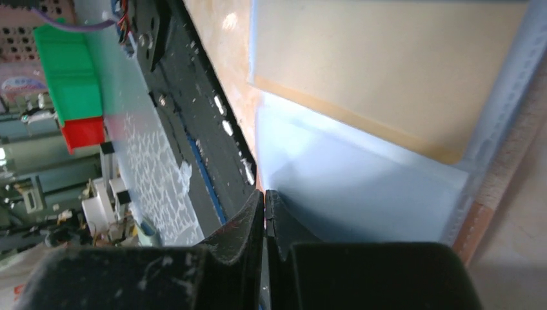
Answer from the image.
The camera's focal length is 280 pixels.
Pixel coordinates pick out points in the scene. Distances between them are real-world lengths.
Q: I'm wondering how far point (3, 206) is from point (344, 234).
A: roughly 502.8 centimetres
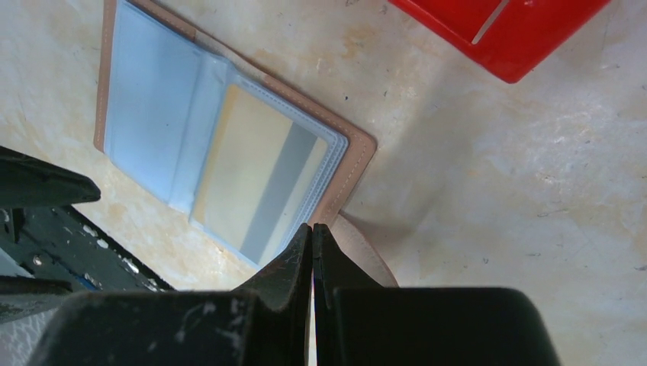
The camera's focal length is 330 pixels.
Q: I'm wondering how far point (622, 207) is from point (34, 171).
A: roughly 21.1 centimetres
